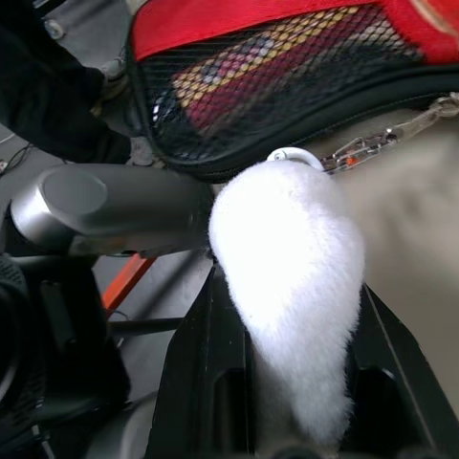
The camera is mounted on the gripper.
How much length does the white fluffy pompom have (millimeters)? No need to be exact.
48
